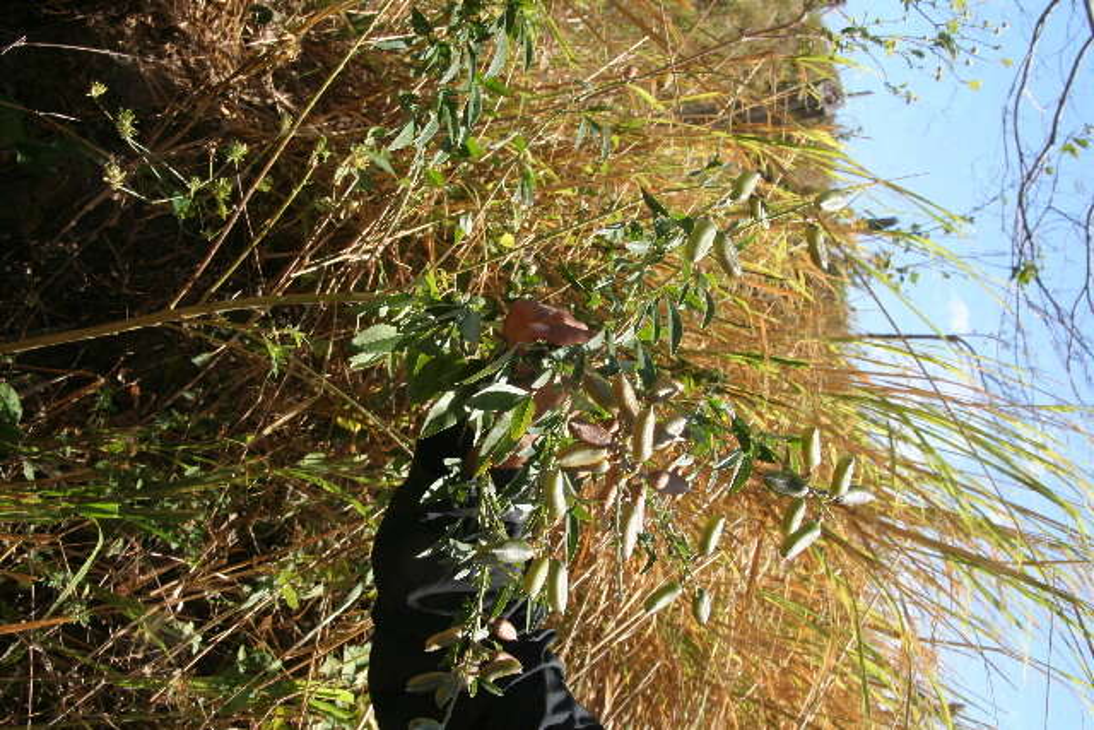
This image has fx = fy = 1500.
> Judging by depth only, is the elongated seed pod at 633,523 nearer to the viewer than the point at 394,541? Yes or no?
yes
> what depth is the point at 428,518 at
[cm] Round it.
About 92 cm from the camera.
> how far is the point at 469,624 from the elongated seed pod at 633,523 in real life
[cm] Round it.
roughly 13 cm
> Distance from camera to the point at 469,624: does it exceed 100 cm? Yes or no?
no
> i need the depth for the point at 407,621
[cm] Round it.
Somewhere near 95 cm.
